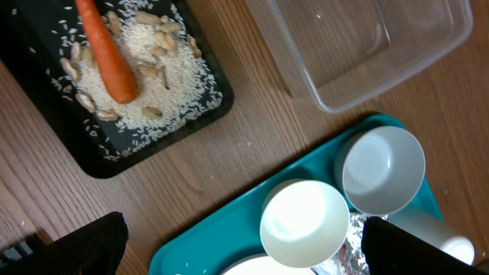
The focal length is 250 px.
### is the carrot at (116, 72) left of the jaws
yes

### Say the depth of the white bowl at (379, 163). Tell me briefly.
Estimated at 36 cm.

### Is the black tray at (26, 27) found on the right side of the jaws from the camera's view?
no

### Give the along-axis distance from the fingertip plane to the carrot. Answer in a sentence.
I'd say 20 cm.

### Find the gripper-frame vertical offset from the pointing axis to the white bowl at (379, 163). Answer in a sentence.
It's 12 cm down in the gripper's frame.

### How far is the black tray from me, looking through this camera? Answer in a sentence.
It's about 27 cm away.

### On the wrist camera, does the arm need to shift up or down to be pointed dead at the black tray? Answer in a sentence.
I'd say up.

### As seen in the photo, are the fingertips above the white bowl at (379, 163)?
No.

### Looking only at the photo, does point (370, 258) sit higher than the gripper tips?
No.

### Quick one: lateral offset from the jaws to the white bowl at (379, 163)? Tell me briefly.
Approximately 20 cm to the right.

